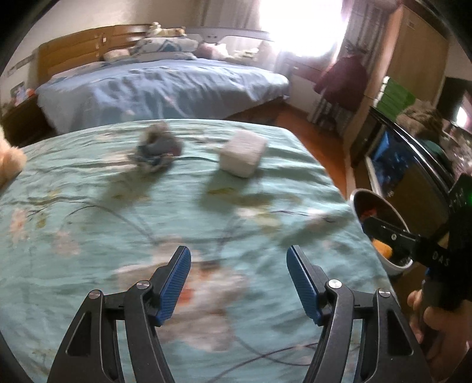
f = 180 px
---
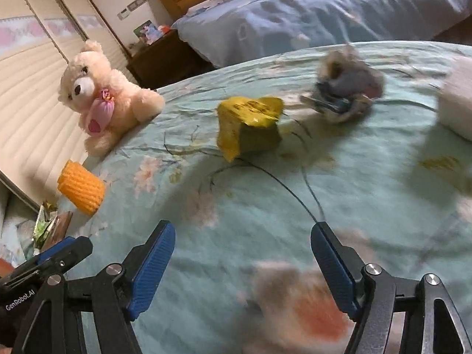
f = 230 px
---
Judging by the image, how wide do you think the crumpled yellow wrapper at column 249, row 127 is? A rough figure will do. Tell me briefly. Close to 5 cm.
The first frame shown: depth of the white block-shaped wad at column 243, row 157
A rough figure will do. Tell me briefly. Roughly 22 cm from the viewpoint.
